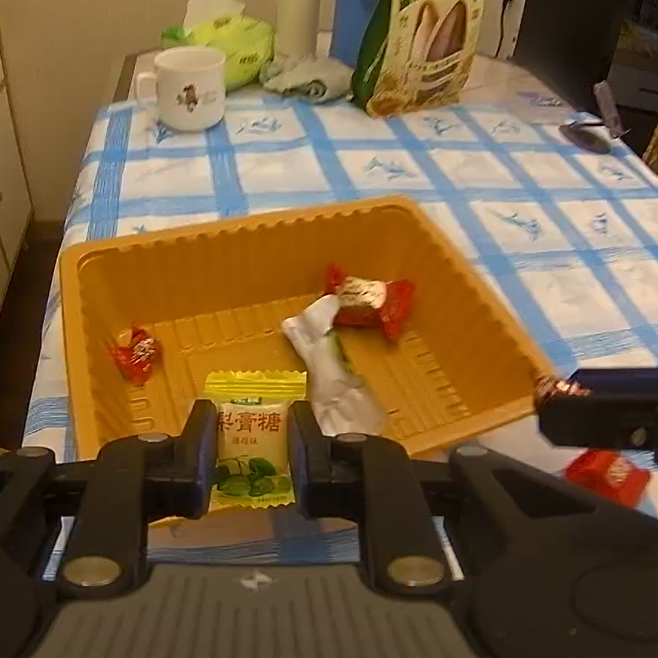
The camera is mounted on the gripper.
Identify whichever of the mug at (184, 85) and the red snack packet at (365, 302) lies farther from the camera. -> the mug
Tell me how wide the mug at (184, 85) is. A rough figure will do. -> 10 cm
